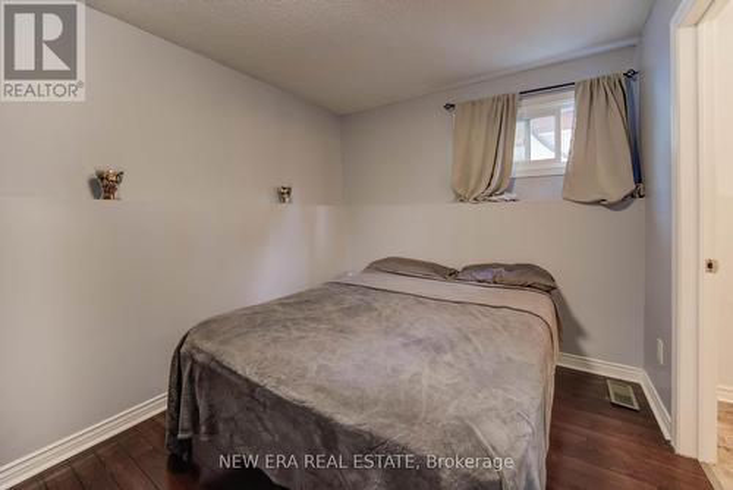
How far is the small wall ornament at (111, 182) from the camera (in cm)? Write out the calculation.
Opposite edges: (109, 169), (109, 200)
Actual span ≈ 17.6 cm
Apparent span = 200 − 169 = 31 px
Focal length ≈ 320 px
Depth = focal length × actual span / apparent span = 320 × 17.6 / 31 = 181.7 cm
